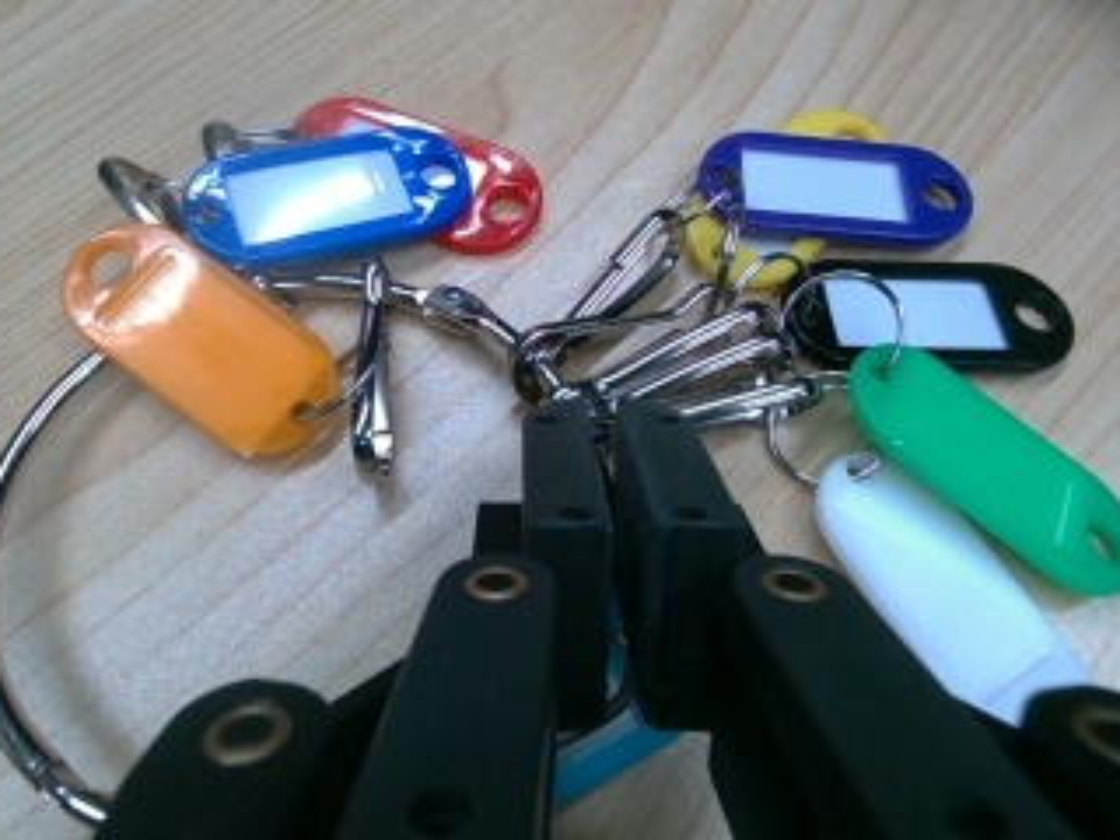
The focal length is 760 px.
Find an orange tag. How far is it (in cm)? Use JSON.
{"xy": [187, 327], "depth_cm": 11.5}
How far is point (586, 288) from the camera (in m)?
0.130
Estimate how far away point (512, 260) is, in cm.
13.3
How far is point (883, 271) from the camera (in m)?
0.127
